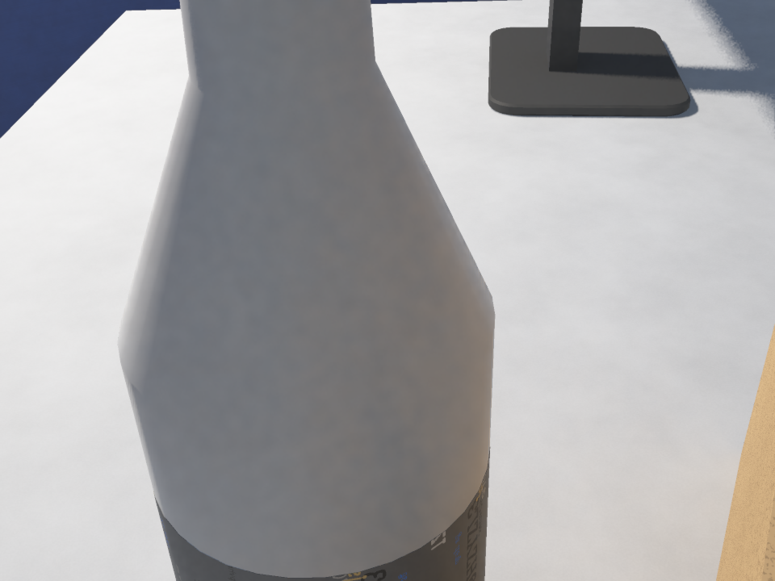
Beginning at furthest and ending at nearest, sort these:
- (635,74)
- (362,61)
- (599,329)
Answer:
(635,74) > (599,329) > (362,61)

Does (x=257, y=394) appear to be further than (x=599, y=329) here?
No

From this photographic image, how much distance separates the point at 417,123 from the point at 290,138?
60.7cm

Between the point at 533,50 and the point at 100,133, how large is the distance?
1.351 ft

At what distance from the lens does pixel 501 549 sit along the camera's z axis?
35.7 cm

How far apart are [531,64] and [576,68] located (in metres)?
0.04

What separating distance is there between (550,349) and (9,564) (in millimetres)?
278

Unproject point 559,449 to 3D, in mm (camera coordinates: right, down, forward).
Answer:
(80, 74, 405)

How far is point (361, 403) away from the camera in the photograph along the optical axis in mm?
148

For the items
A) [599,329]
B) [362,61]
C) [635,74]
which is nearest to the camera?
[362,61]

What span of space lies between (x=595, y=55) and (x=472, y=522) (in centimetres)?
72.2

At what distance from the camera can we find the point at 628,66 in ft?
2.63

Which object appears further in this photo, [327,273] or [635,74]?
[635,74]

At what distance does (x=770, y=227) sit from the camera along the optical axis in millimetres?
568

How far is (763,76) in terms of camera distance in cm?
79.6

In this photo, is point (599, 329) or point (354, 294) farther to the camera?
point (599, 329)

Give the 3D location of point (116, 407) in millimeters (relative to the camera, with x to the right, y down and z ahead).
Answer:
(-137, 59, 440)

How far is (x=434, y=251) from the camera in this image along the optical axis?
0.509 feet

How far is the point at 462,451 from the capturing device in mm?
169

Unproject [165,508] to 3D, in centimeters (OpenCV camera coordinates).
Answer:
(-4.5, 4.4, 17.7)

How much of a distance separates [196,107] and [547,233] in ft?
1.47

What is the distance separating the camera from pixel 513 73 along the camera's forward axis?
31.37 inches

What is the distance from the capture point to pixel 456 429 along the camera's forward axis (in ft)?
0.54
